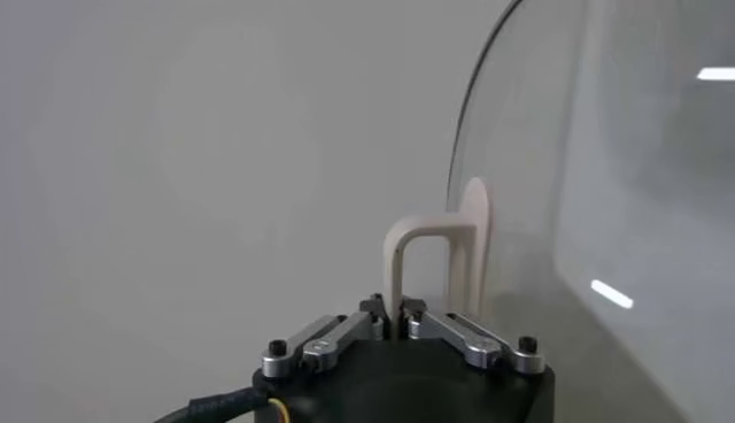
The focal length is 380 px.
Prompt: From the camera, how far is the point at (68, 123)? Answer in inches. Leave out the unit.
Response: 25.8

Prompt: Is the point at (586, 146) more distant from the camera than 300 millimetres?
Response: Yes.

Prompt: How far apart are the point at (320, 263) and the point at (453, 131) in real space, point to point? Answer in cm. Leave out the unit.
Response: 32.8

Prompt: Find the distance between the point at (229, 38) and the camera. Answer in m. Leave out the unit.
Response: 0.586

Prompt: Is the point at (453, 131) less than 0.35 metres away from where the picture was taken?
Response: No.

